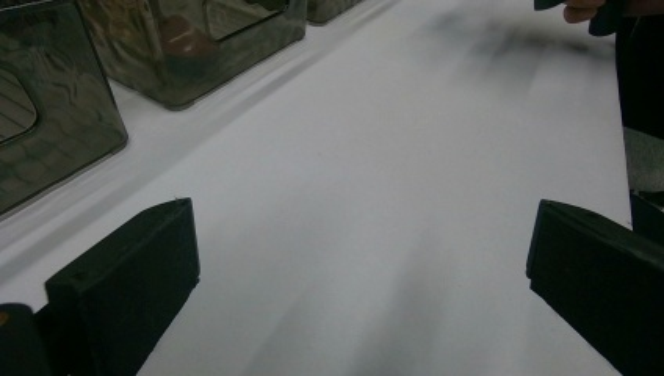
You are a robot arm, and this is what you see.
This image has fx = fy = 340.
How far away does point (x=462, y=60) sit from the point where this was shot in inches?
12.0

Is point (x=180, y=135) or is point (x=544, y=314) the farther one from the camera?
point (x=180, y=135)

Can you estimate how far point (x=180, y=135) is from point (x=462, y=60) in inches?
9.7

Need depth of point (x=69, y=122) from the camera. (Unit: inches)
6.1

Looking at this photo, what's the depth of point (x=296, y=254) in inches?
6.1

